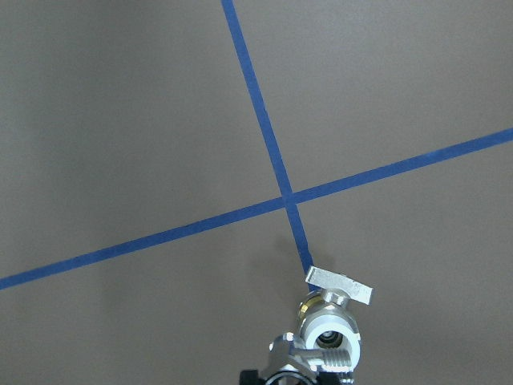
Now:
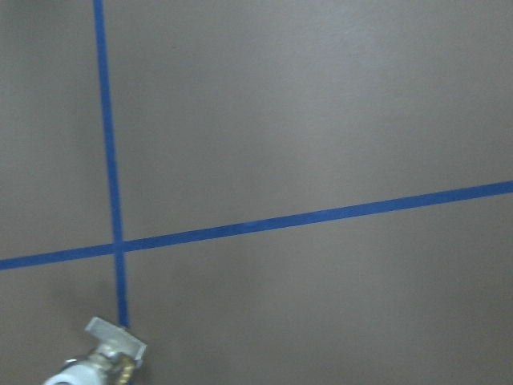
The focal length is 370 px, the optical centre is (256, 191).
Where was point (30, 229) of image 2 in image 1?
[188, 196]
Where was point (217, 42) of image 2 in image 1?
out of view
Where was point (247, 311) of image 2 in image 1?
[444, 243]
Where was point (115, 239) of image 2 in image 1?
[284, 191]
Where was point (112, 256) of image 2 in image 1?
[284, 209]
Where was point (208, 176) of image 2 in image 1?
[374, 110]
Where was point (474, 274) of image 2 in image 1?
out of view
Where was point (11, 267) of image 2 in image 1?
[175, 239]
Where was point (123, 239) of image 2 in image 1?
[292, 190]
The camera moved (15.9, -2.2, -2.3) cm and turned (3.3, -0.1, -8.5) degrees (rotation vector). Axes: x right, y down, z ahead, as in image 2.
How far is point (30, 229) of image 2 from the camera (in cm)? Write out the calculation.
In image 1: (188, 196)
Lens distortion: small
Without the rotation = (188, 196) rotated by (-3.3, 0.1, 8.5) degrees = (187, 207)
Parallax in x = 187 - 30 = 157 px
Pixels from centre = 187 - 256 = -69 px
Depth = (focal length * move right - pixels from centre * move ahead) / parallax = (370 * 15.9 - (-69) * (-2.3)) / 157 = (5883 - 158.7) / 157 = 5724.3 / 157 = 36.5 cm
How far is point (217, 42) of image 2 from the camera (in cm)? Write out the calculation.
In image 1: out of view, so can't triangulate
Depth: about 36.7 cm
